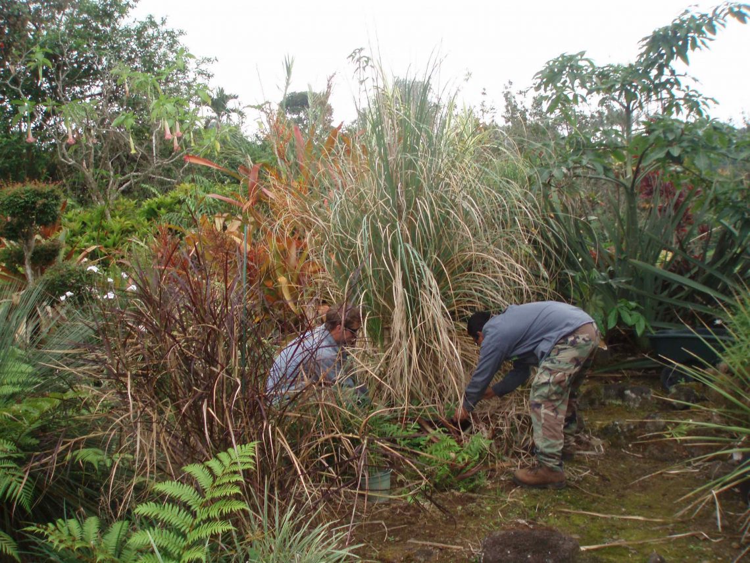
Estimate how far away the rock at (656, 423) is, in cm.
486.7
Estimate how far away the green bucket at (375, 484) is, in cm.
386.7
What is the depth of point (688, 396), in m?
5.086
